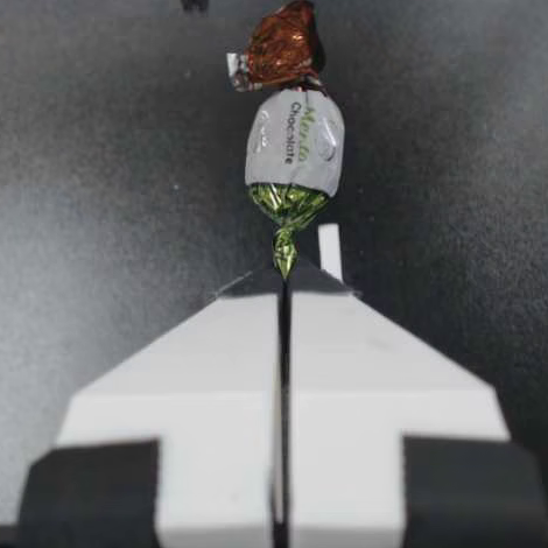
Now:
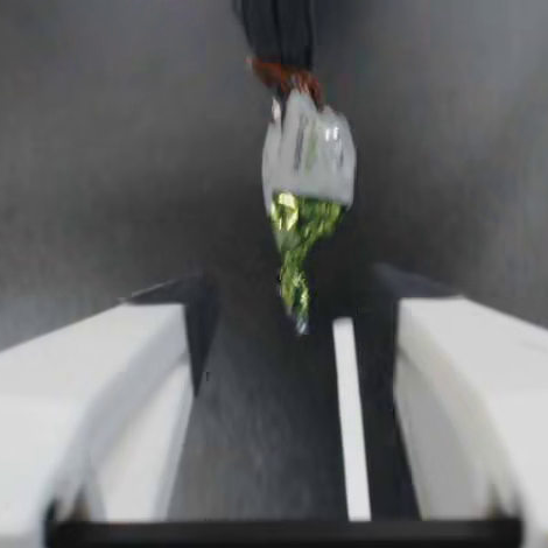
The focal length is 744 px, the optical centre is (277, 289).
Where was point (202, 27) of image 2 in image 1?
out of view
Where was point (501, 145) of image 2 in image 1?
[503, 35]
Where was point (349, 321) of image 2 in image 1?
[336, 226]
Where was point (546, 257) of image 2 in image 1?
[540, 162]
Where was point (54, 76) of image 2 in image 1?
out of view
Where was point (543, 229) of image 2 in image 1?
[540, 131]
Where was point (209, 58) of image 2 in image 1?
out of view
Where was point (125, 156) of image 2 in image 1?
[98, 36]
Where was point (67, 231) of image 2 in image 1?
[39, 120]
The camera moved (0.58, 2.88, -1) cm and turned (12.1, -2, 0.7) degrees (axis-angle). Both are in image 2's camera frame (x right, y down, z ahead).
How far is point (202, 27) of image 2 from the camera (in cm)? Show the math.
Same point in image 1: out of view, so can't triangulate
Depth by eye: about 46.6 cm
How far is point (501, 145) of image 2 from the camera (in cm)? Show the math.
Same point in image 1: (503, 35)
Lens distortion: small
Corrected for the turn = (503, 35) rotated by (-12.1, 2, -0.7) degrees = (518, 196)
Shift in y = 196 - 145 = 51 px
Pixels from centre = 196 - 289 = -93 px
Depth = (focal length * move down - pixels from centre * move ahead) / shift = (744 * 2.88 - (-93) * (-1)) / 51 = (2142.72 - 93) / 51 = 2049.72 / 51 = 40.2 cm
